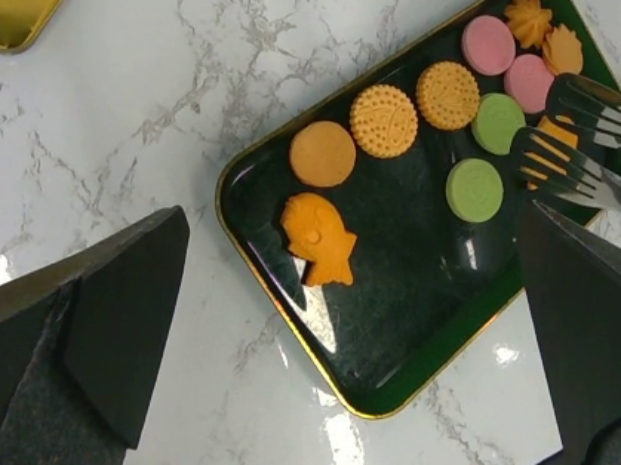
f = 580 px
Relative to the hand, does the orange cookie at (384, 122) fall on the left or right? right
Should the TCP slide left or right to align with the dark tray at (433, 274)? right
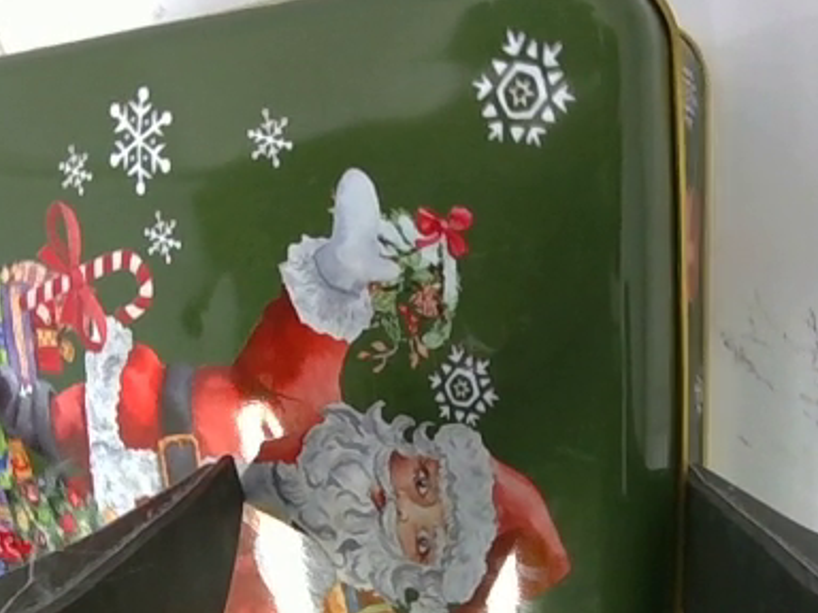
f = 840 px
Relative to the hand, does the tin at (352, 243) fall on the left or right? left
